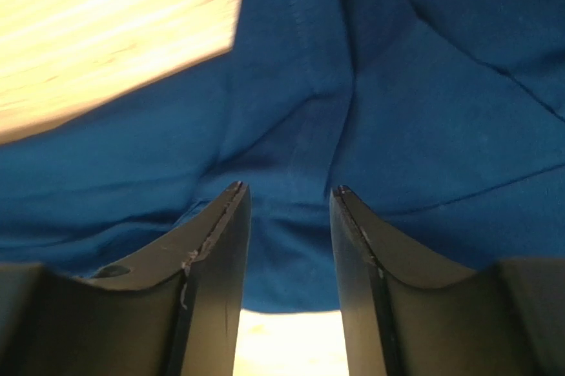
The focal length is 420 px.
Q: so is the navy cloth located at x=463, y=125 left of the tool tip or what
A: no
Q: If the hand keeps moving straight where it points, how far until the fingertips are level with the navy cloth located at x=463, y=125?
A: 45mm
